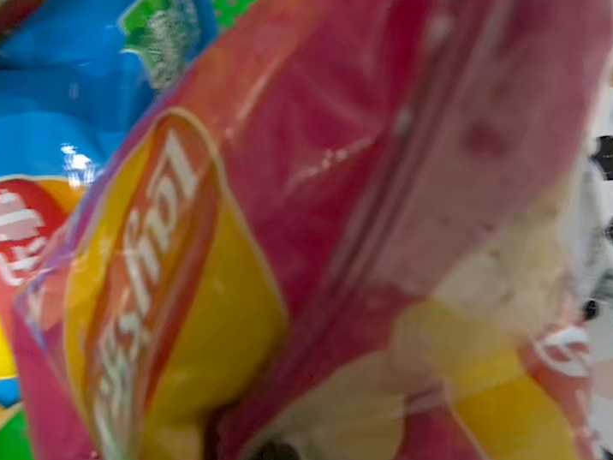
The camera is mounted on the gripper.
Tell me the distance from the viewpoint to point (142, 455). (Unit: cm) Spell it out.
eight centimetres
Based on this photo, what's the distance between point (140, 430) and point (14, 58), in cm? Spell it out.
seventeen centimetres
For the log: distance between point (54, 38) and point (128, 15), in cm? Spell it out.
three centimetres
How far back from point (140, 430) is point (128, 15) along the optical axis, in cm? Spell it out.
twelve centimetres
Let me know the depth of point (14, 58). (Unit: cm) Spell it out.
twenty centimetres
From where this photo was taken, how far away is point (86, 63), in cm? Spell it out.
nineteen centimetres
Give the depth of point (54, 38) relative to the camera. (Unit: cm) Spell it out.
twenty centimetres
